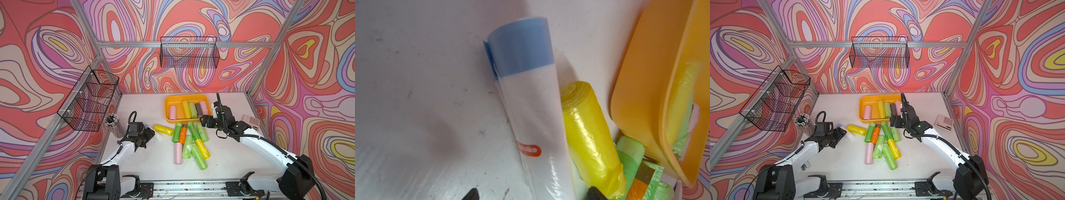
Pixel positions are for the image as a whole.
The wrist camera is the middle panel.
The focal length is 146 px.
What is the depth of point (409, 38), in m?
0.09
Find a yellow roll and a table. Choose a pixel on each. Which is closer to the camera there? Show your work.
Yellow roll: pixel (589, 134), depth ≈ 13.7 cm
Table: pixel (390, 76), depth ≈ 8.7 cm
Comparison: 8.7 < 13.7
Closer to the camera: table
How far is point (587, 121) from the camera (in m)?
0.13
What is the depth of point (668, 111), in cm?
27.2
